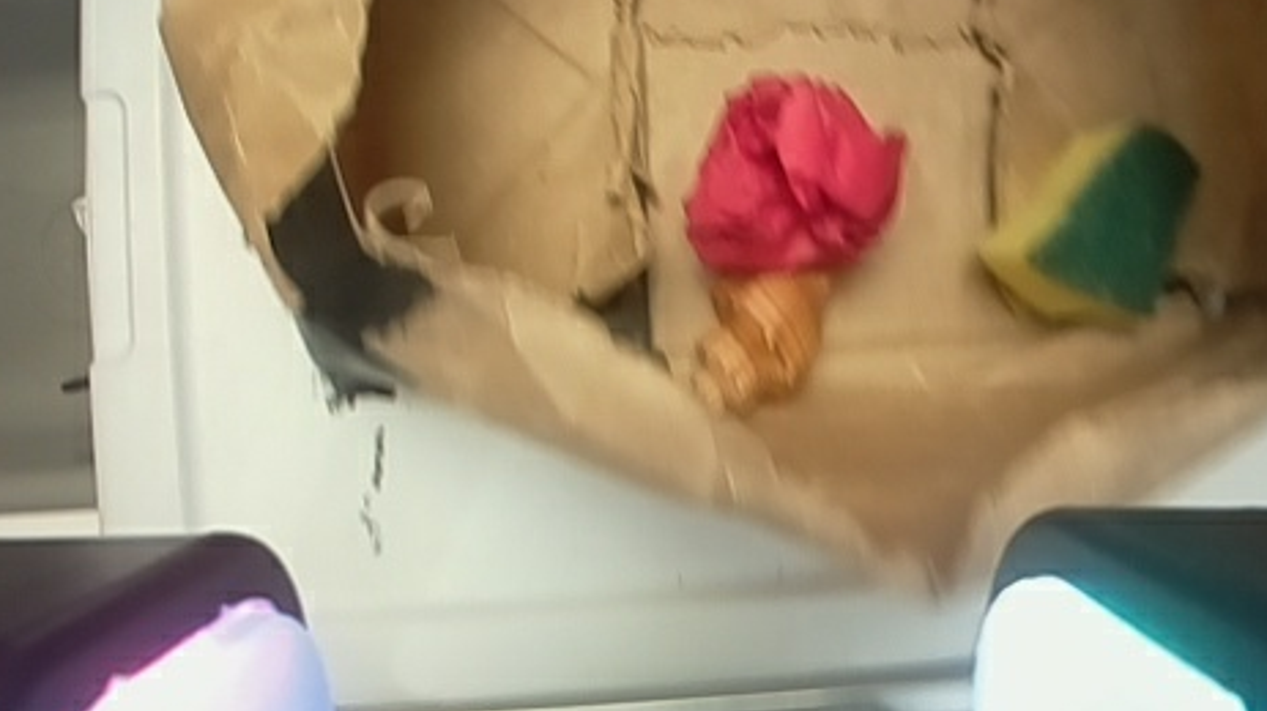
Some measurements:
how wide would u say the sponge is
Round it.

about 4 cm

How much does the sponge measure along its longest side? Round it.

about 6 cm

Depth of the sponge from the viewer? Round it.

about 23 cm

